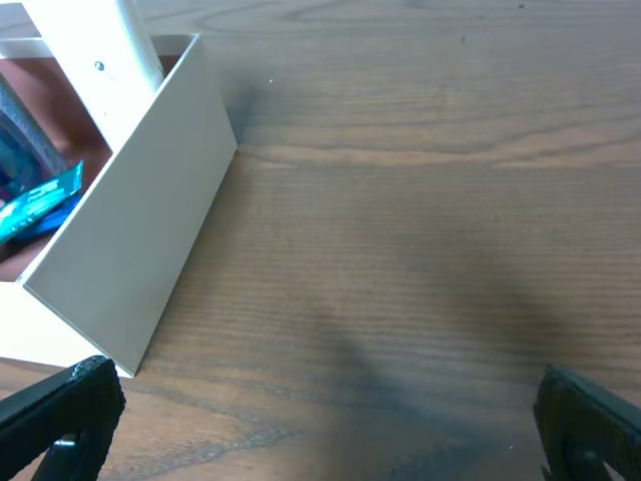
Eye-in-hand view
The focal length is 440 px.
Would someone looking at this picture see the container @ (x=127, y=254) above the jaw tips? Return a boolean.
True
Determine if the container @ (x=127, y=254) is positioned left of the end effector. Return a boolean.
True
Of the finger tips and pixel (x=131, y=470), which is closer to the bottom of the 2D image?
Pixel (x=131, y=470)
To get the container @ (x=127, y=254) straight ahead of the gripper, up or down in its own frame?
Down
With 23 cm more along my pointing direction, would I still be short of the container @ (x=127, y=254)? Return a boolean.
False
